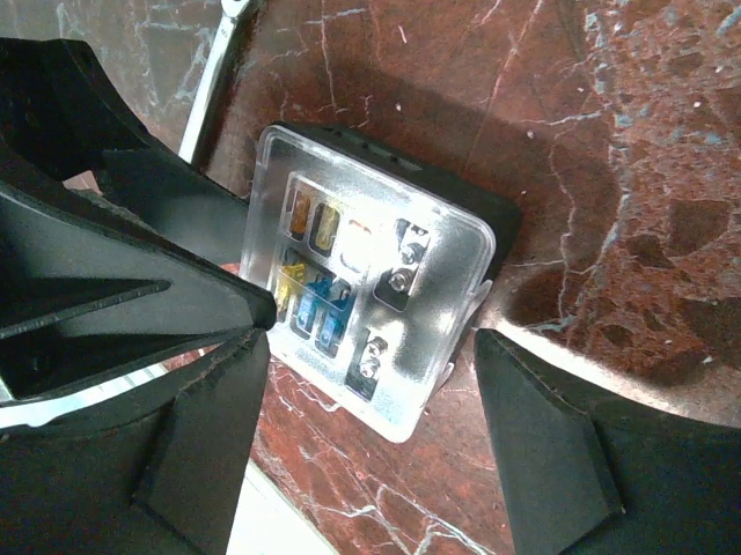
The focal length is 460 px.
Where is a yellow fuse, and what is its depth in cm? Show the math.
Pixel: (330, 216)
Edge pixels: (321, 250), (332, 208)
Apparent size = sqrt((332 - 321)^2 + (250 - 208)^2) = 43 px
Actual size ≈ 1.5 cm
Distance = focal length * actual size / apparent size = 460 * 1.5 / 43 = 16.0 cm
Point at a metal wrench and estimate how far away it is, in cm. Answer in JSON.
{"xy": [233, 16], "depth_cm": 18.5}
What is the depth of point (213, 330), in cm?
14.6
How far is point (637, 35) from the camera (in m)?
0.118
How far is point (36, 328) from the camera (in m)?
0.137
